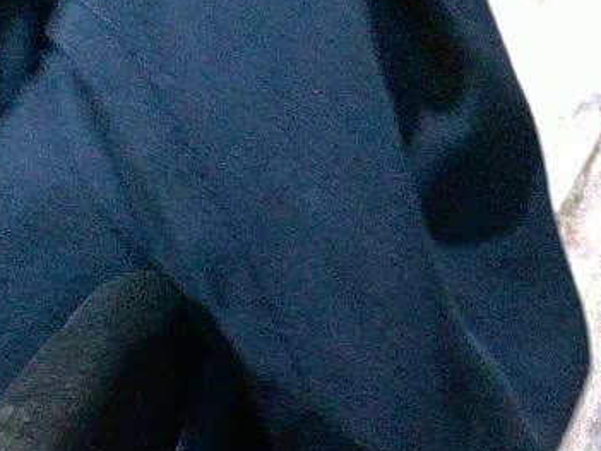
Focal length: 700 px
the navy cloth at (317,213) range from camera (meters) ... 0.091
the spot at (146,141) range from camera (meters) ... 0.090
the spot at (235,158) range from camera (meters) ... 0.090
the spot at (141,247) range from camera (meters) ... 0.092
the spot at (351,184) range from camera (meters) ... 0.094
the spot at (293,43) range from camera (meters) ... 0.097
